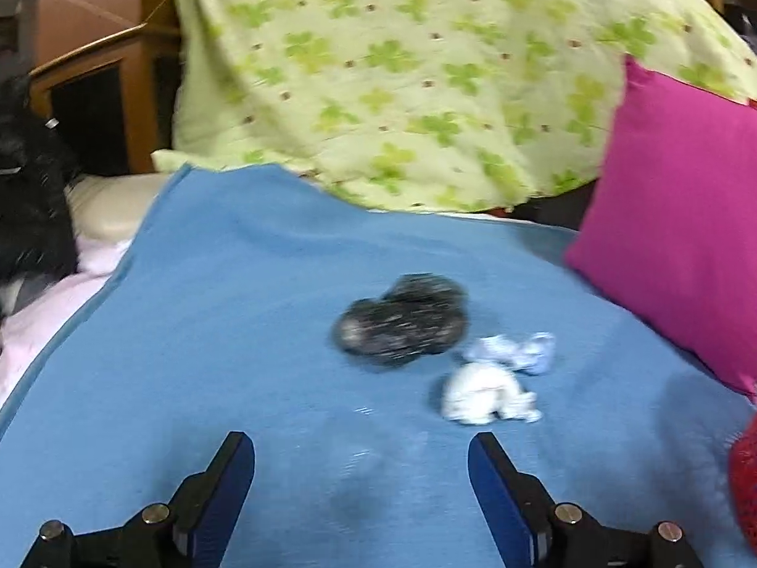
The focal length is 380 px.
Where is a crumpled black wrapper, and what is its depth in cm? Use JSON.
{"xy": [403, 321], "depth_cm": 32.0}
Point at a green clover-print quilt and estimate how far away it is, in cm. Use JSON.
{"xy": [421, 59], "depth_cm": 73.9}
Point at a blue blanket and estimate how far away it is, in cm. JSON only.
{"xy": [236, 349], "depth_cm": 35.7}
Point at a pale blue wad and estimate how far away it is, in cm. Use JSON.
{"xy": [514, 352], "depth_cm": 31.0}
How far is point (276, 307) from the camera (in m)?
0.413
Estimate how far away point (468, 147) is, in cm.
78.1
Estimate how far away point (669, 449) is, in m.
0.259
